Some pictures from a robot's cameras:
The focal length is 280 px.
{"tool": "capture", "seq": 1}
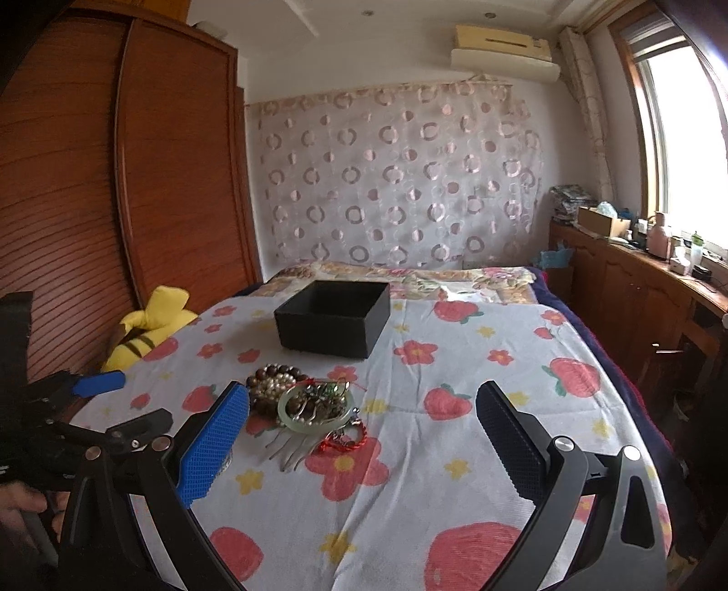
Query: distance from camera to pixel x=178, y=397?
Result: approximately 28.2 cm
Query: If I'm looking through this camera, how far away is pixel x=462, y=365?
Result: approximately 31.4 cm
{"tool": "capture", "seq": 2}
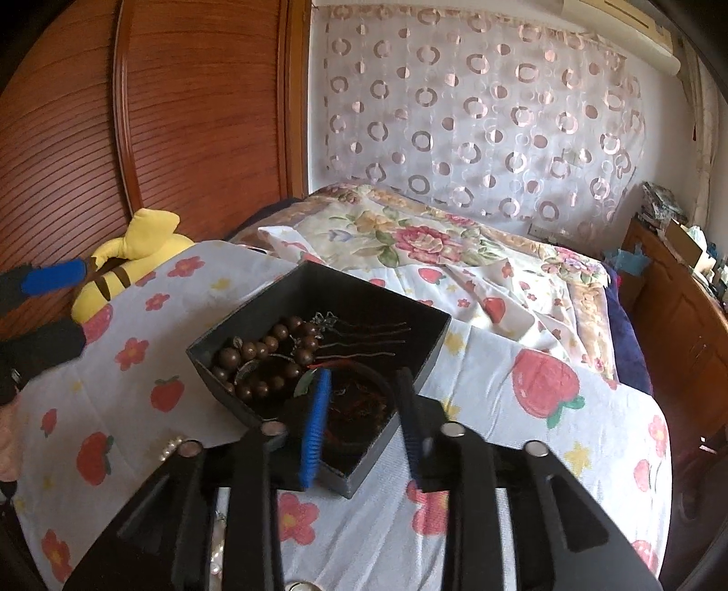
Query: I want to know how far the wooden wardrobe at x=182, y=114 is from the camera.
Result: approximately 57.4 cm
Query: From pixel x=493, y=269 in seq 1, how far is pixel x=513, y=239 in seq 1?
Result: approximately 80.7 cm
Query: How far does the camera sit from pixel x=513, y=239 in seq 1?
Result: approximately 192.4 cm
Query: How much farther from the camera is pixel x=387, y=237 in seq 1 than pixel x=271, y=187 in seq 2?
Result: 105.4 cm
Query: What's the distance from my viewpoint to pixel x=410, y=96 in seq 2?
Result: approximately 144.7 cm
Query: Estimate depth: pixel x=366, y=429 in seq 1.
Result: approximately 24.0 cm
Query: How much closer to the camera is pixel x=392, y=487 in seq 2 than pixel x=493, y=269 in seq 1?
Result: 122.2 cm
